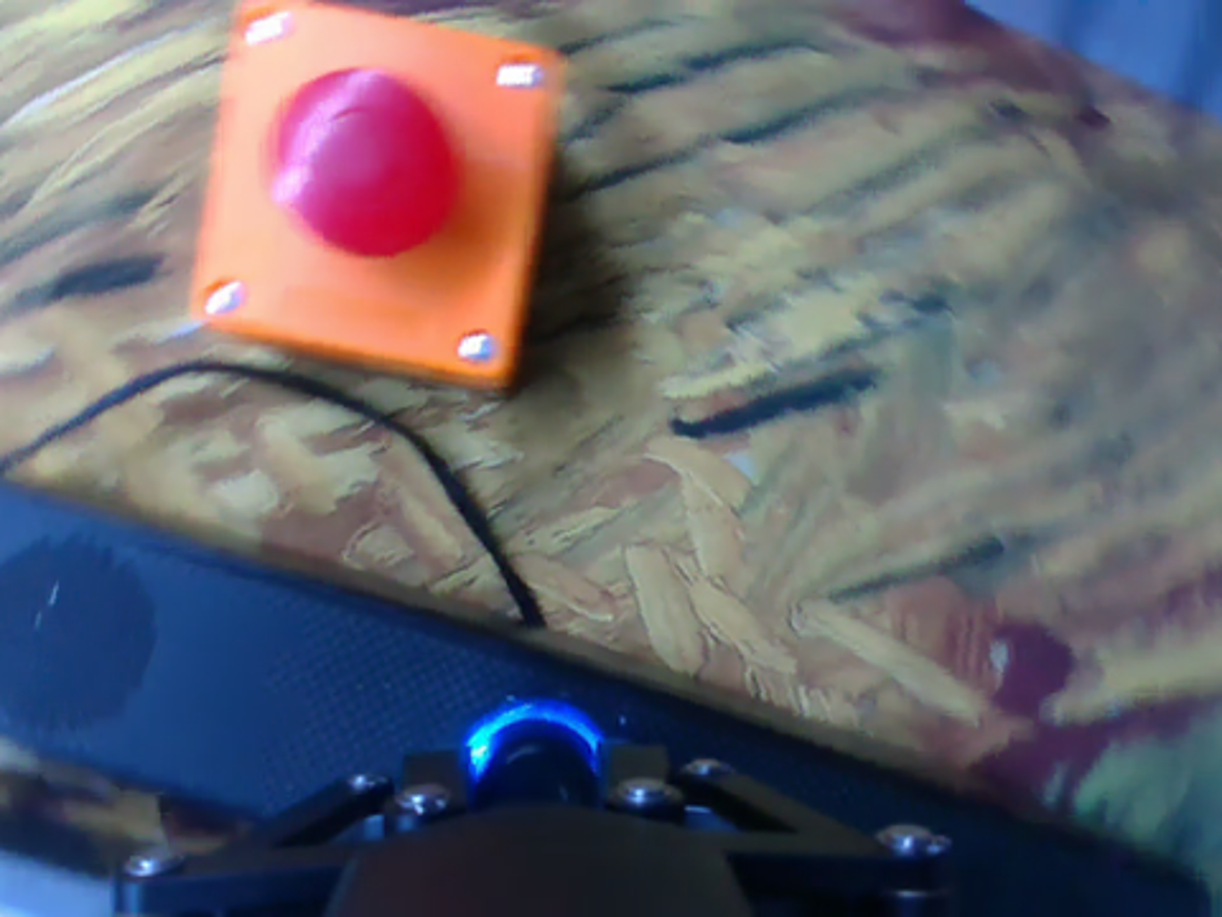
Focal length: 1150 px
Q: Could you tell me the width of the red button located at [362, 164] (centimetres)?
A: 4.0 cm.
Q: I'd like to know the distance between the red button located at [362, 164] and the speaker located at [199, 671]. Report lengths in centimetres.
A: 12.2 cm.
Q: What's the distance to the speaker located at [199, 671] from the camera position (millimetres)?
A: 267 mm.
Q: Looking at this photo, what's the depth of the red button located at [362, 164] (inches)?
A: 9.4 in.
